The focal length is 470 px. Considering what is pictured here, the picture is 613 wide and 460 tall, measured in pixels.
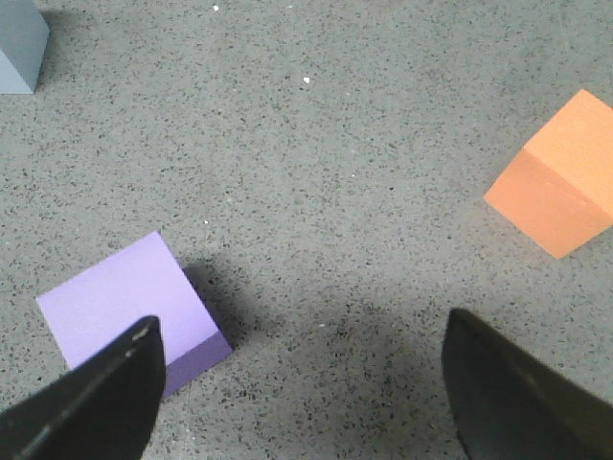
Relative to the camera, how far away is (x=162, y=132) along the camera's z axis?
1.064ft

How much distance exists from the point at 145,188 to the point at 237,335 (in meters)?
0.11

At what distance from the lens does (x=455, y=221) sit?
30.6 centimetres

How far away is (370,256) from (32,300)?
20.1cm

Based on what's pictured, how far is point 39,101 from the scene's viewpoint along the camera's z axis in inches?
13.03

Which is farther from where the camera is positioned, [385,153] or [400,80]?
[400,80]

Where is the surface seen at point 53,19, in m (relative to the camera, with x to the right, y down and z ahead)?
(-0.190, -0.151, 0.362)

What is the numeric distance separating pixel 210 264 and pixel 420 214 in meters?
0.14

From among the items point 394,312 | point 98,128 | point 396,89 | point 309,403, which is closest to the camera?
point 309,403

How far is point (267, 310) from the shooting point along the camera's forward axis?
278mm

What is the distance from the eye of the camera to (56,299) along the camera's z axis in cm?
21.6

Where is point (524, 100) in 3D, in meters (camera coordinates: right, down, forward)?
(0.161, -0.087, 0.347)

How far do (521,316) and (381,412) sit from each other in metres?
0.10

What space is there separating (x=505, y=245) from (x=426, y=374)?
0.319 feet

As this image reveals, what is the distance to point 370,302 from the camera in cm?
28.2

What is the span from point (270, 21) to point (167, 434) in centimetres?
29.6

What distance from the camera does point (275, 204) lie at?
12.04 inches

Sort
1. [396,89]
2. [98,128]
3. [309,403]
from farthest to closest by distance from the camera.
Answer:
[396,89]
[98,128]
[309,403]

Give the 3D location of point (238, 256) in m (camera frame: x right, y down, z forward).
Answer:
(-0.040, 0.023, 0.291)

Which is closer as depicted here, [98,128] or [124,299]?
[124,299]

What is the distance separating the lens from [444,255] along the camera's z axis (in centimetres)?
29.6

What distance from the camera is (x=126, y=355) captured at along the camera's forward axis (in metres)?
0.09

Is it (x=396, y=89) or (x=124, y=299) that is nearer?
(x=124, y=299)
